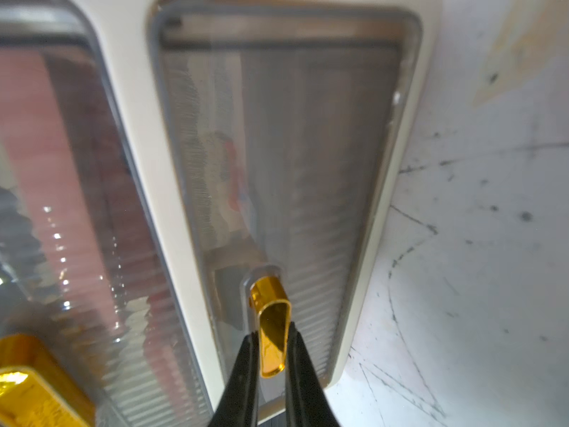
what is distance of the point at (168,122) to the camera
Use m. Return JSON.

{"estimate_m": 0.053}

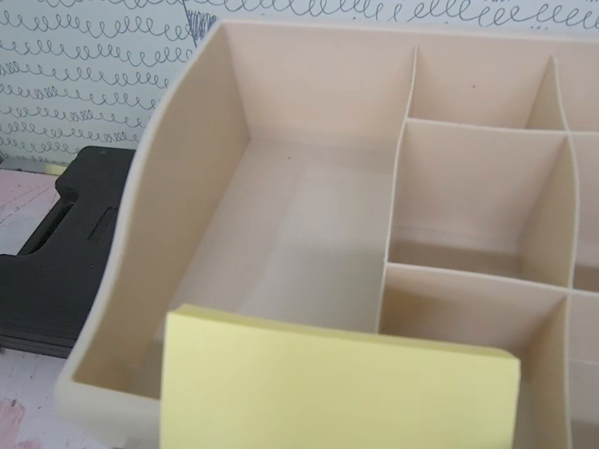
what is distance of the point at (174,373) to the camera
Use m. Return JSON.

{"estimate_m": 0.076}

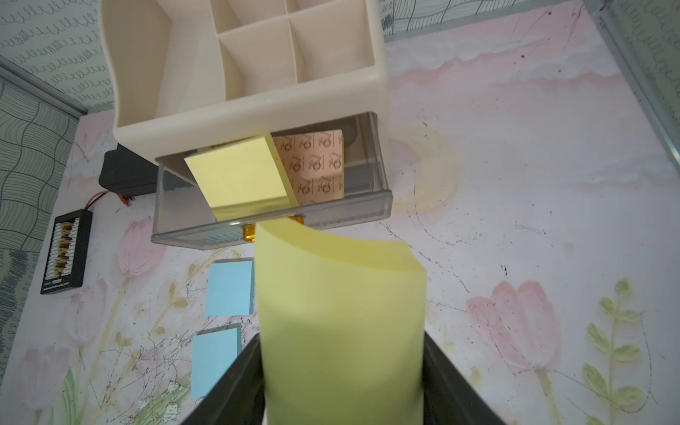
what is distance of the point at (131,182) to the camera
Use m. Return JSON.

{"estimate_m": 0.426}

